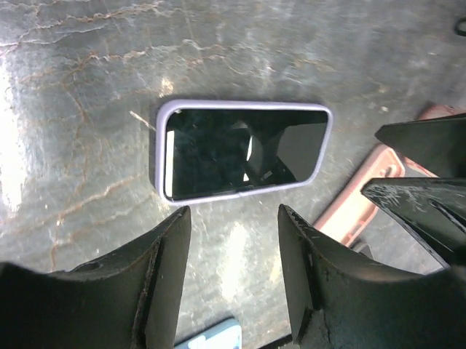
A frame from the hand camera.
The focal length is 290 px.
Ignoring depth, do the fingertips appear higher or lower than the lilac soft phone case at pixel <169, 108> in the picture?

Lower.

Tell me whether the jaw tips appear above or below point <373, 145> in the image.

Below.

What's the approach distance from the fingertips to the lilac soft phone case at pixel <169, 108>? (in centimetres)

Approx. 6.4 cm.

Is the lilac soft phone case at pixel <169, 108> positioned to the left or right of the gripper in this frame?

Left.

